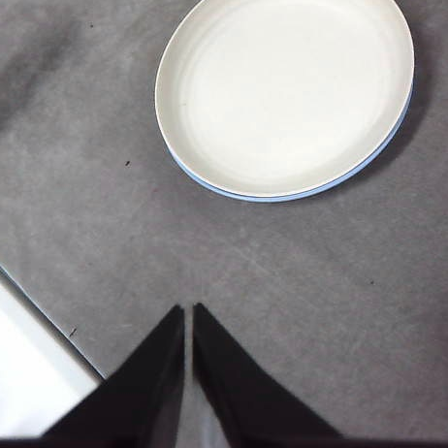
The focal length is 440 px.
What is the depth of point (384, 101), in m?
0.326
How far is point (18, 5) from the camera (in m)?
0.534
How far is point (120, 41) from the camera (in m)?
0.459
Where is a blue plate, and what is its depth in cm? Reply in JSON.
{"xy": [294, 192], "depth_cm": 32.2}
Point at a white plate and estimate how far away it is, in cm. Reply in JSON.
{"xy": [286, 84], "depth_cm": 36.9}
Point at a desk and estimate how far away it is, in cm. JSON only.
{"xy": [62, 158], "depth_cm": 43.8}
